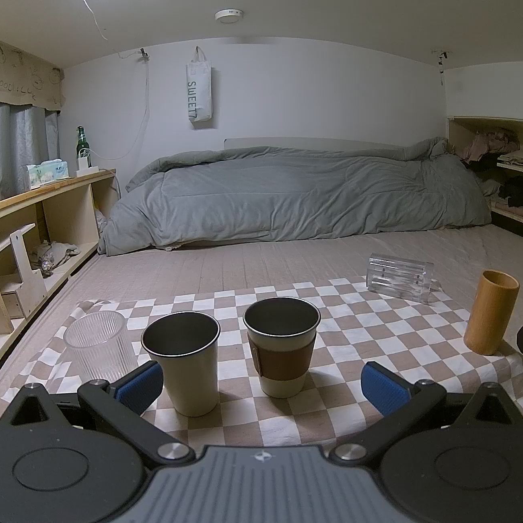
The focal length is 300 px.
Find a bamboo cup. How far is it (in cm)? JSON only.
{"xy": [490, 312], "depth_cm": 34.3}
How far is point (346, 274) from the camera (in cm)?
85.0
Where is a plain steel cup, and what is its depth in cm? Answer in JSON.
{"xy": [184, 362], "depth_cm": 27.2}
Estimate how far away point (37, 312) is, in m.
0.620
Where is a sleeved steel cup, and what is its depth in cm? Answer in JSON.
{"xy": [283, 346], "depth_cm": 29.9}
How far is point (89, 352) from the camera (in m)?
0.257
